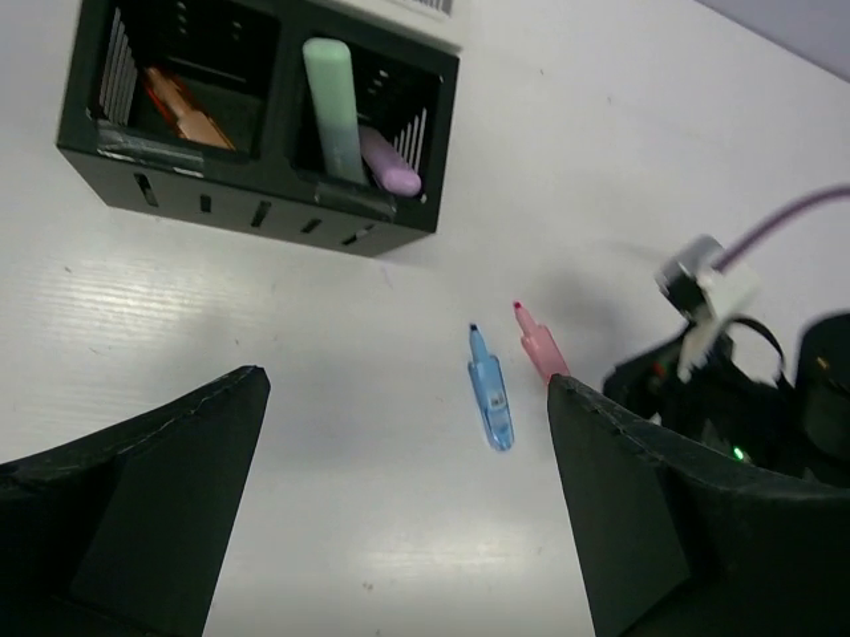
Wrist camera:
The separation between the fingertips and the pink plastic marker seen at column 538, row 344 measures 338 mm.
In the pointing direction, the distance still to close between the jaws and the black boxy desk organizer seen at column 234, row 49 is 235 mm.
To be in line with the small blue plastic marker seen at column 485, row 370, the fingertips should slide 56 mm right.
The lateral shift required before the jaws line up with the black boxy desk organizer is 108 mm left.
